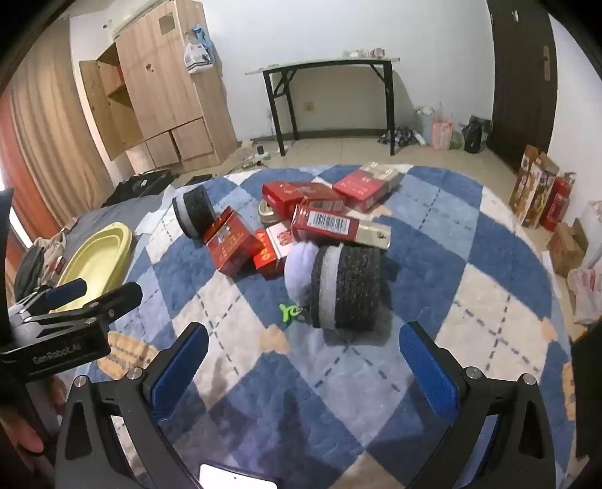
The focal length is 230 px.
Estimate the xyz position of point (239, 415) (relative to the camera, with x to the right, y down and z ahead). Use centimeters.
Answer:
(-5.7, 13.9, 16.2)

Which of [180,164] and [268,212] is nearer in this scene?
[268,212]

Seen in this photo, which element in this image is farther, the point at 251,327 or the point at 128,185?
the point at 128,185

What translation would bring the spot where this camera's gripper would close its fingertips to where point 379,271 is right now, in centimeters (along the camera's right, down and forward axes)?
(5.0, -2.7, 2.5)

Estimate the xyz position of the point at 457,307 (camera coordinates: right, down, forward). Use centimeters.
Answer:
(14.5, 4.7, 18.2)

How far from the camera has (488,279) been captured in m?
0.185

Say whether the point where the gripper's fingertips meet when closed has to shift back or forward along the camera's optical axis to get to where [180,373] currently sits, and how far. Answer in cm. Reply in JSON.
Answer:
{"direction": "back", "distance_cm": 5.8}

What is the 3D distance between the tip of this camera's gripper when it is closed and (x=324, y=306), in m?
0.033

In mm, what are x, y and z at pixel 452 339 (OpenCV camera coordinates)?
(131, 73, 166)

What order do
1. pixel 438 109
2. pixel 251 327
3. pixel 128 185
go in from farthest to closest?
pixel 128 185
pixel 438 109
pixel 251 327

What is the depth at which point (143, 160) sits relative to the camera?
174.7 centimetres

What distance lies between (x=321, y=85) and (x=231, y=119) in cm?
88.8

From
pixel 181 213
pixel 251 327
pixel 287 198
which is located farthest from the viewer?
pixel 181 213

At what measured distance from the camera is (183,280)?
280 millimetres

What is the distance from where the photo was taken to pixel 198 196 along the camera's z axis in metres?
0.282

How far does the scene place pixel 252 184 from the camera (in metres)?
0.387

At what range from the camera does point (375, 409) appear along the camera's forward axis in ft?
0.479

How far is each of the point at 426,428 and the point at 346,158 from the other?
5.103 feet

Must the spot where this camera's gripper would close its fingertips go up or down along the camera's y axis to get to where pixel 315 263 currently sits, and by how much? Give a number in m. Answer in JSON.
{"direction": "up", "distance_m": 0.032}

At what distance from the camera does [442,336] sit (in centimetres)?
17.2

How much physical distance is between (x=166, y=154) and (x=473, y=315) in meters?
2.285

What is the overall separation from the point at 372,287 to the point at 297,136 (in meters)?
1.995

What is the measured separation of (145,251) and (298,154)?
4.904 feet

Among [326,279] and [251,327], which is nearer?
[326,279]

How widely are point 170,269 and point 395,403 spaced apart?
0.324 metres

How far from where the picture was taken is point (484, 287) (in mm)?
182

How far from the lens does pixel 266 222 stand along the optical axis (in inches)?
11.48
